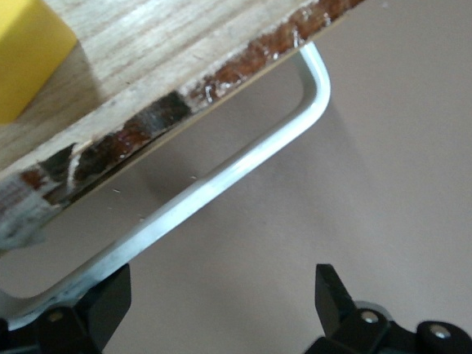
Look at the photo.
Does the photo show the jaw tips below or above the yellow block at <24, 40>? below
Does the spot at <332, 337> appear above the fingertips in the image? no
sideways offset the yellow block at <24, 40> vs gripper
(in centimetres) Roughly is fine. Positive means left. +6
